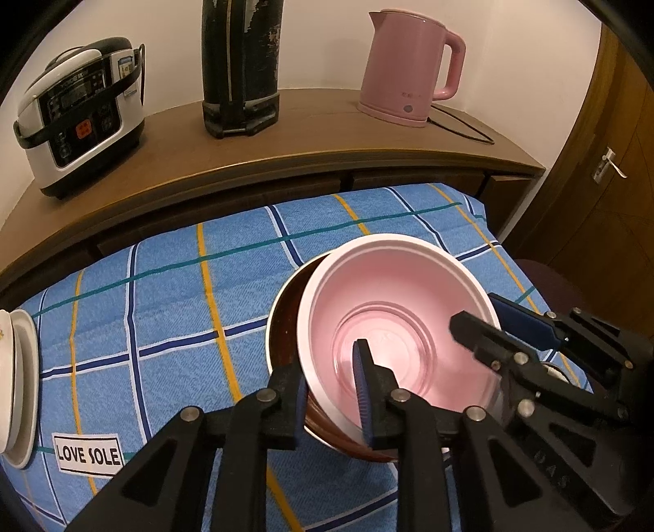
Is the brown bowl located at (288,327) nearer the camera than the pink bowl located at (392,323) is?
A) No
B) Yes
B
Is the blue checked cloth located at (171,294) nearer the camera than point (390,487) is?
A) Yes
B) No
B
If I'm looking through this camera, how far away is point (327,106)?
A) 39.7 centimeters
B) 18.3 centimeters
A
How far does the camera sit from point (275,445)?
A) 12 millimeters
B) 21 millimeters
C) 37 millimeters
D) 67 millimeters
D
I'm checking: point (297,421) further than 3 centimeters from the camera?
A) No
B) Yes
B
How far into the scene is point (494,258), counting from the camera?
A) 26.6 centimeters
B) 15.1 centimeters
A
